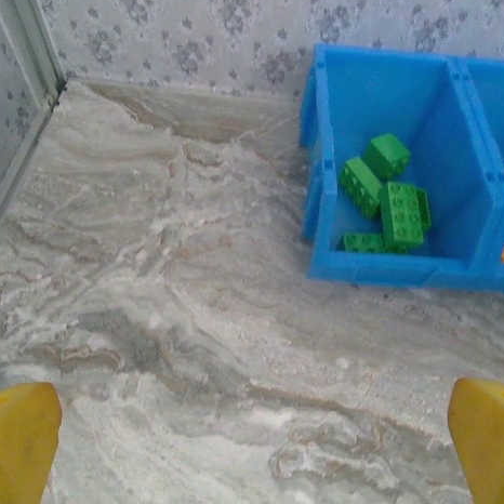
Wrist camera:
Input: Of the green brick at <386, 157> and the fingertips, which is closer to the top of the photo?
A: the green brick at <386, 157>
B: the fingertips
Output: A
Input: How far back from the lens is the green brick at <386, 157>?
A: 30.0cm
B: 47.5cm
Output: B
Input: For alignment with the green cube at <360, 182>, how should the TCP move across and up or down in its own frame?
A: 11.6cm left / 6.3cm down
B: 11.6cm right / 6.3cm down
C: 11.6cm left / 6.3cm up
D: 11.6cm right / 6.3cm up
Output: B
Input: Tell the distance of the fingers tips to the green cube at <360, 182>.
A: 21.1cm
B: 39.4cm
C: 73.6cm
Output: B
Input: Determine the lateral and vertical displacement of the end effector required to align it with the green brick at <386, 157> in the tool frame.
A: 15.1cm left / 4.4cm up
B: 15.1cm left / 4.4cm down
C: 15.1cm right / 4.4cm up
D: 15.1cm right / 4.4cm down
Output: D
